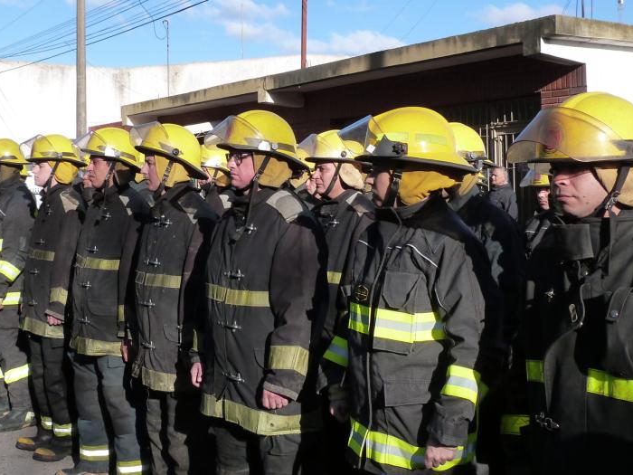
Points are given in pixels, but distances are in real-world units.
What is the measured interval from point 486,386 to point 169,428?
235cm

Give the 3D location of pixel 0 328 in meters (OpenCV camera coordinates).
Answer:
(-2.95, 0.86, 6.76)

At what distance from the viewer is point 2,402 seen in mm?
7481

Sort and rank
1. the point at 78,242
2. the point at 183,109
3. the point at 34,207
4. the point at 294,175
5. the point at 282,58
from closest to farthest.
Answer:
the point at 294,175 → the point at 78,242 → the point at 34,207 → the point at 183,109 → the point at 282,58

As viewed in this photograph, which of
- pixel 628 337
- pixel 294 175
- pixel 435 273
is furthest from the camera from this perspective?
pixel 294 175

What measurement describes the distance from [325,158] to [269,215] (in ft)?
5.72

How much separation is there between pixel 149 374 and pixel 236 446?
0.90 meters

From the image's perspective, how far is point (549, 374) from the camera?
8.69ft

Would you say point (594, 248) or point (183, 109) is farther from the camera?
point (183, 109)

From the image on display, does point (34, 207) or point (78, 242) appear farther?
point (34, 207)

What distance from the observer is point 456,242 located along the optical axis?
3.15m

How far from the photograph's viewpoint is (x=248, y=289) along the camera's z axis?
3.98 m

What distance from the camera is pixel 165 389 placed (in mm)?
4639

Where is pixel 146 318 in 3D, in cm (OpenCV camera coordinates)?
(-111, 53, 478)

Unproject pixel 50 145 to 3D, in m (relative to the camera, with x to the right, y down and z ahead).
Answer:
(-2.51, -0.87, 6.85)

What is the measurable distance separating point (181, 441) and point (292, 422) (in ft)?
3.95

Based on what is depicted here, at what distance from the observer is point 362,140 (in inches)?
183

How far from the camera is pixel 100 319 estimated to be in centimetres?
533

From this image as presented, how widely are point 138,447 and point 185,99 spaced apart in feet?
38.4

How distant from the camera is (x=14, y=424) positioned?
6.94 metres

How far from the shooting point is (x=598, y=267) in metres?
2.57

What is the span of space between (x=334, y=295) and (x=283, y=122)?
1.07m

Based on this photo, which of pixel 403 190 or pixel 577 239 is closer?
pixel 577 239
